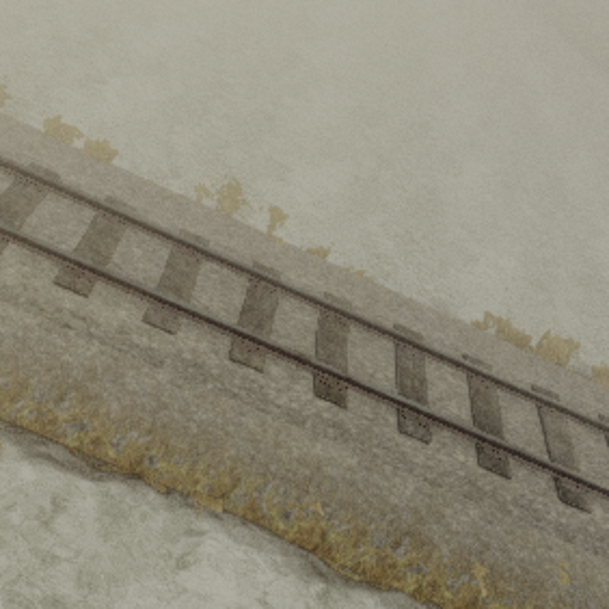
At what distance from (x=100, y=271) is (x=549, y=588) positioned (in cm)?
787

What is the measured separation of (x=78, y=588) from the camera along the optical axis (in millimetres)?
8151

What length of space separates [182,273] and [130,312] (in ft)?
4.43

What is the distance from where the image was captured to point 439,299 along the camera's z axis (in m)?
15.9

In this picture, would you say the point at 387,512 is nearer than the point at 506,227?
Yes

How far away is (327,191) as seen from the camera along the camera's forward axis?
17262mm

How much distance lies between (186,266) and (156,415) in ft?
9.61

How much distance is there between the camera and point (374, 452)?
10.7m

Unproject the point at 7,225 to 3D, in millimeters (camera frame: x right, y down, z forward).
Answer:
(-4470, -1194, 9846)

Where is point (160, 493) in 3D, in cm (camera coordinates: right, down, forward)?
(-195, 248, 926)

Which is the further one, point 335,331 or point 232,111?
point 232,111

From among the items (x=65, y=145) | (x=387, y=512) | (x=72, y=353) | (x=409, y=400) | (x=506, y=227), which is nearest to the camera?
(x=72, y=353)

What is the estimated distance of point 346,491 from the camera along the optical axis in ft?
32.8

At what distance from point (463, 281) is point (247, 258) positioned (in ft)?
21.8

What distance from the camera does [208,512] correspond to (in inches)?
370

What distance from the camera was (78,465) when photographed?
29.5ft

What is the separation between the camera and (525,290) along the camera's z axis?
1804cm

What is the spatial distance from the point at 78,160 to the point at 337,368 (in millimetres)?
6080

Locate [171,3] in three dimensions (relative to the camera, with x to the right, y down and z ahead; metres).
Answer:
(-4.44, -10.04, 21.80)

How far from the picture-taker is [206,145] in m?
16.3

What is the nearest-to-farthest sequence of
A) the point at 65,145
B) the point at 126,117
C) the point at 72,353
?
the point at 72,353 < the point at 65,145 < the point at 126,117

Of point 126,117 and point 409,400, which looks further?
point 126,117
